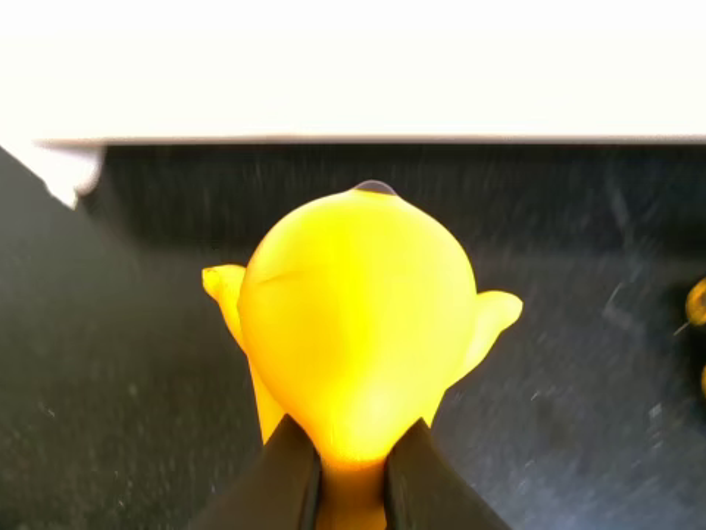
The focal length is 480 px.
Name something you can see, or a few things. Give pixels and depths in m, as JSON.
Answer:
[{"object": "yellow duck toy", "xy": [355, 337], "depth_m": 0.076}]

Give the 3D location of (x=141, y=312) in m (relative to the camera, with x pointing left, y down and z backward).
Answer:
(0.141, 0.032, -0.309)

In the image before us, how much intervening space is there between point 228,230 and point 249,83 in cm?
11.1

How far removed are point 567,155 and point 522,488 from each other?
216 millimetres

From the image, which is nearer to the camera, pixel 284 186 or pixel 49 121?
pixel 49 121

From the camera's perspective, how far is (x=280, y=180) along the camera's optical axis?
0.341 m

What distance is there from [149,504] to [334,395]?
0.252 metres

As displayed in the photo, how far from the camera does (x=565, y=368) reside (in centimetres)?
28.1

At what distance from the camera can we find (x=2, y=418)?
28.8cm

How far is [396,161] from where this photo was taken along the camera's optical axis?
34.1 centimetres

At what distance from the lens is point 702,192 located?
12.54 inches

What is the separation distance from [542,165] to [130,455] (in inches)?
12.75

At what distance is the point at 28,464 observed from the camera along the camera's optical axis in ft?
0.910

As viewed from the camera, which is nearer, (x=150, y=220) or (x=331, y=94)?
(x=331, y=94)

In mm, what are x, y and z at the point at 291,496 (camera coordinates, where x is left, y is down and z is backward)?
(9, 32, -66)

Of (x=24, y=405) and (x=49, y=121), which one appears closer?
(x=49, y=121)

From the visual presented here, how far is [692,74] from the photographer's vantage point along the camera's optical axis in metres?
0.238

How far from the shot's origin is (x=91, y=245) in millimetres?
331
